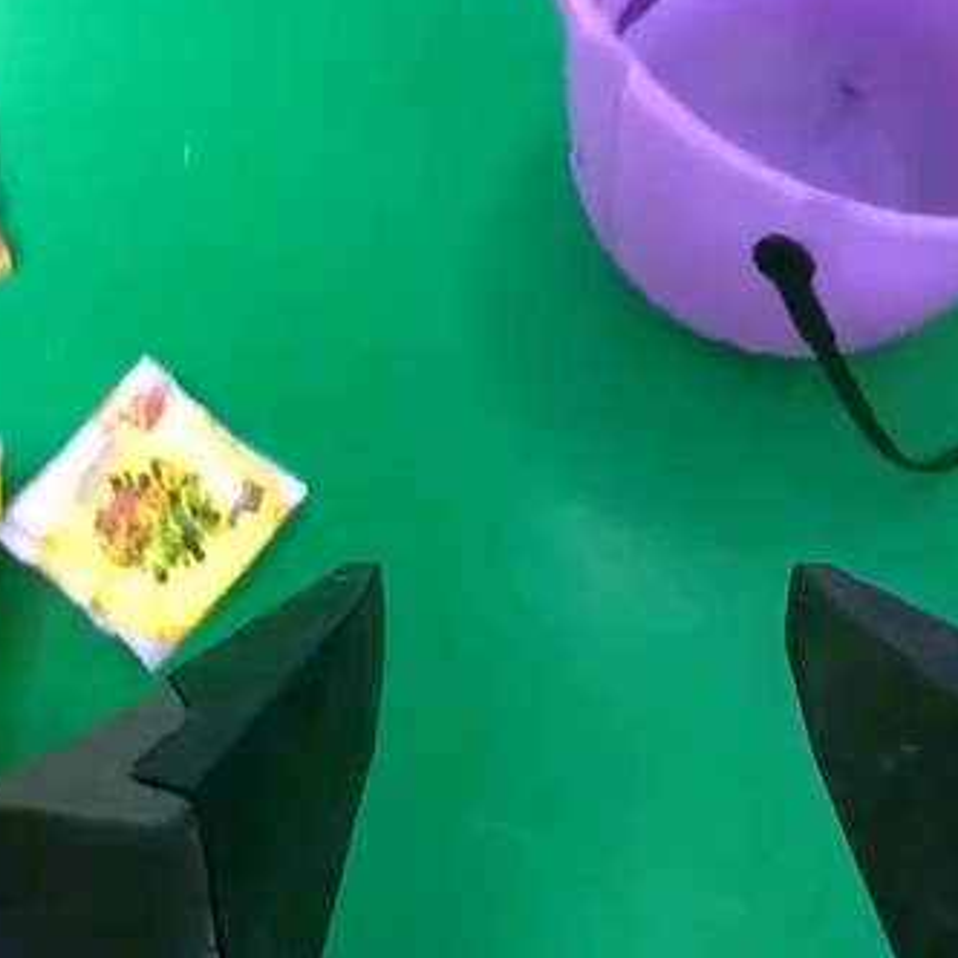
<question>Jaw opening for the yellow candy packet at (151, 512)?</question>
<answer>Best guess: 2.9 inches.</answer>
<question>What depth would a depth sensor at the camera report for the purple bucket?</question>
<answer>It's roughly 13.7 inches from the lens.</answer>
